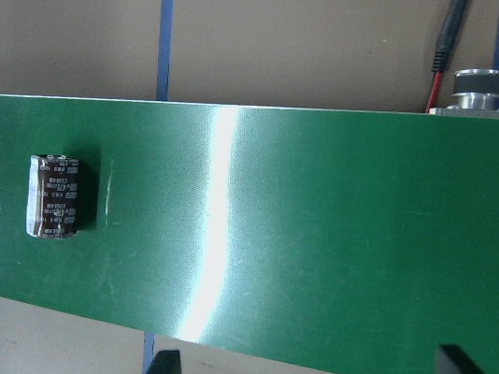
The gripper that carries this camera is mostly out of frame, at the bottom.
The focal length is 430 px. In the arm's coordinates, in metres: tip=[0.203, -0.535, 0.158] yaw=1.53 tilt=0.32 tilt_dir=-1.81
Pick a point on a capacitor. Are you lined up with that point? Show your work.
Capacitor: pixel (51, 208)
Where the gripper would land: (344, 296)
Gap right in the image ≈ -0.183 m
Gap up in the image ≈ 0.051 m
Image right, in the arm's axes = (cos(yaw), sin(yaw)) = (cos(1.53), sin(1.53)) = (0.041, 0.999)
Image up, in the arm's axes = (-sin(yaw), cos(yaw)) = (-0.999, 0.041)
Move = gap right * image right + gap up * image up = -0.183 * (0.041, 0.999) + 0.051 * (-0.999, 0.041) = (-0.058, -0.181) m
Goal = tip + move = (0.203, -0.535) + (-0.058, -0.181) = (0.145, -0.716) m
Length of the move = sqrt((-0.058)^2 + (-0.181)^2) = 0.190 m
Lined up (within 0.02 m)? 0.190 >= 0.02, so no
